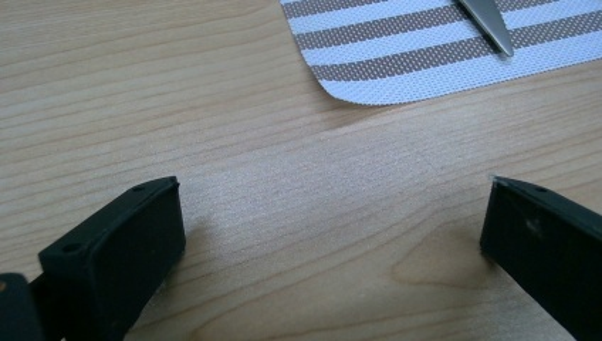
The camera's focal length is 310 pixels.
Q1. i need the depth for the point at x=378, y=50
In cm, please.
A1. 13.4

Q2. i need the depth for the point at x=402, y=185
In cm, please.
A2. 10.7

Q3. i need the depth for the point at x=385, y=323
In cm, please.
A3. 8.8

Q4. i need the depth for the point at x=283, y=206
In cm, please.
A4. 10.4

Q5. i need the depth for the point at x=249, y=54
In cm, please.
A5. 13.4

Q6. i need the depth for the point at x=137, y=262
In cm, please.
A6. 6.8

